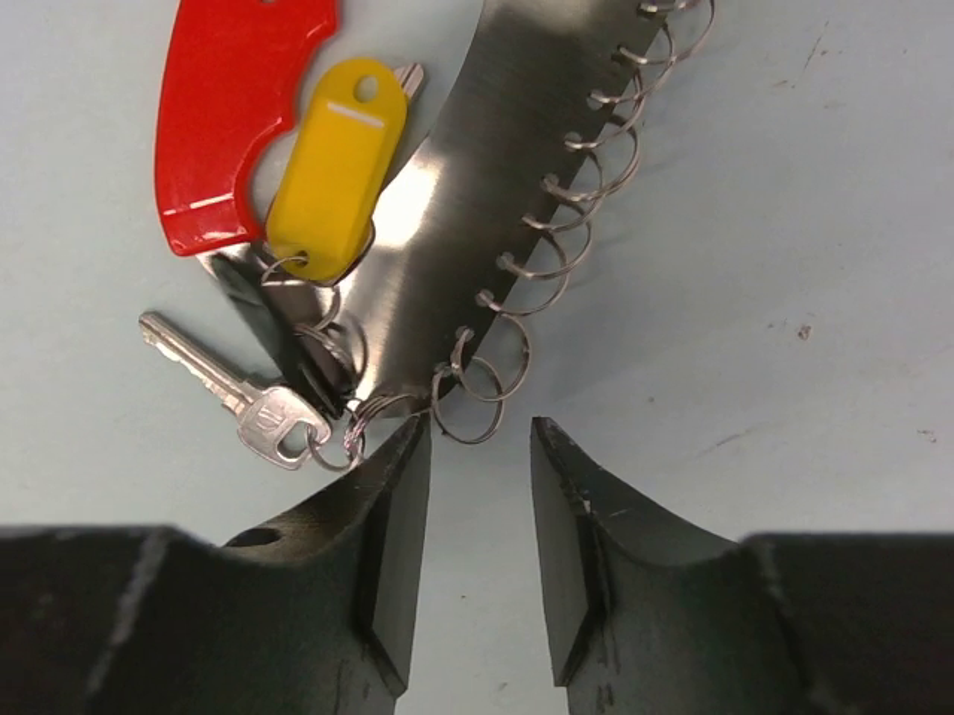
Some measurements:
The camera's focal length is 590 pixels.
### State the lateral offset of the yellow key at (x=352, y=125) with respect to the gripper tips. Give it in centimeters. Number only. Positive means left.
2.7

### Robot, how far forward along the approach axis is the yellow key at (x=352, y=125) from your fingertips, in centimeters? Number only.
3.6

